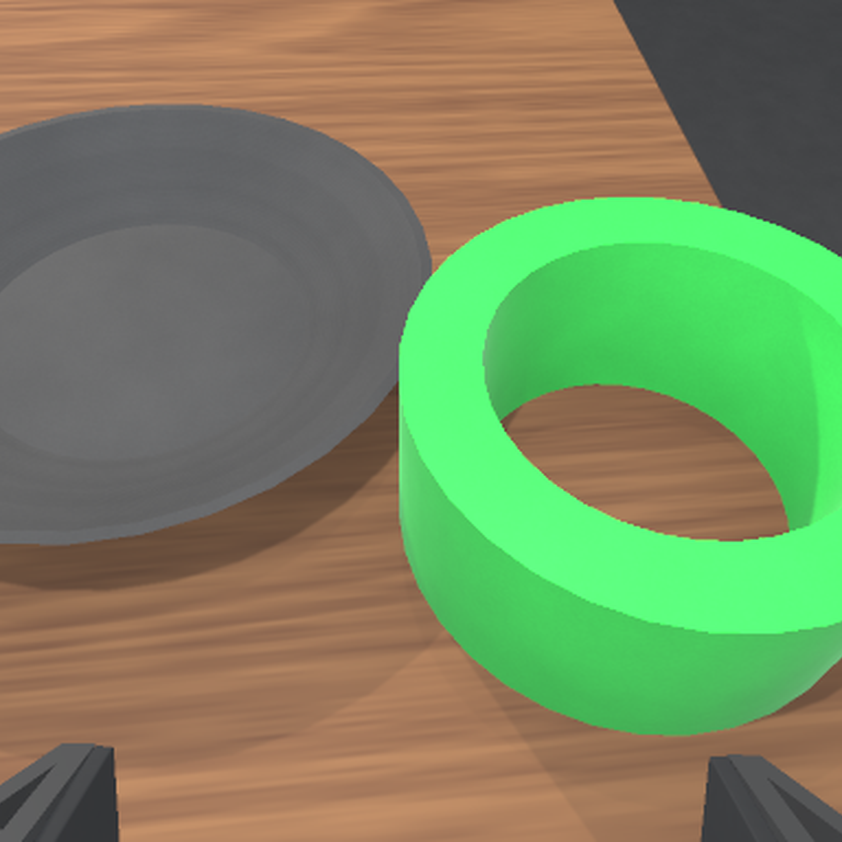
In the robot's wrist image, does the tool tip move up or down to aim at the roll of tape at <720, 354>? Up.
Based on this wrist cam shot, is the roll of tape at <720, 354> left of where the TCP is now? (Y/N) N.
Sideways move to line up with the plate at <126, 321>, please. Left 8.0 cm.
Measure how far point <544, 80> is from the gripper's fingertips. About 28.5 cm.
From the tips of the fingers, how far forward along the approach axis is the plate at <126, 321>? About 14.3 cm.
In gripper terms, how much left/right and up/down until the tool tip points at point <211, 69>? Left 7.9 cm and up 12.8 cm.
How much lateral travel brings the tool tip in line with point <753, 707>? Right 6.4 cm.
